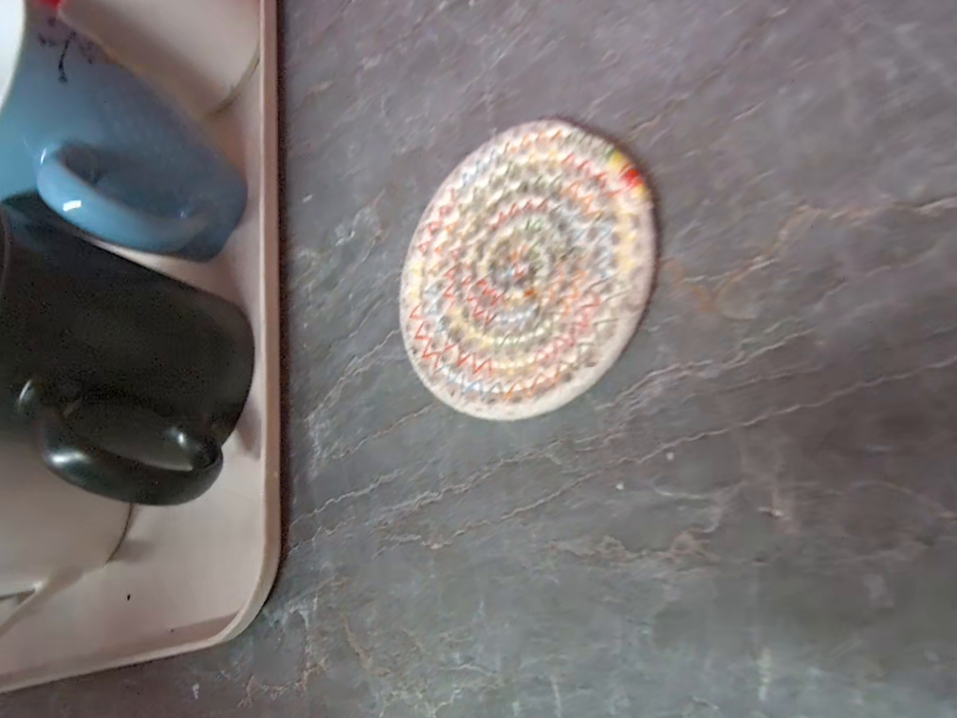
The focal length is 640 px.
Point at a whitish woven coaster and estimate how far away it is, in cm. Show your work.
Pixel: (525, 269)
Edge pixels: (464, 412), (594, 131)
Apparent size = √((594 - 464)² + (412 - 131)²) = 310 px
Real size ≈ 10.4 cm
Distance = focal length · real size / apparent size = 640 · 10.4 / 310 = 21.5 cm
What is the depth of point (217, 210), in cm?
31.1
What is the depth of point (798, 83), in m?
0.20
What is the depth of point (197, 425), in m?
0.27
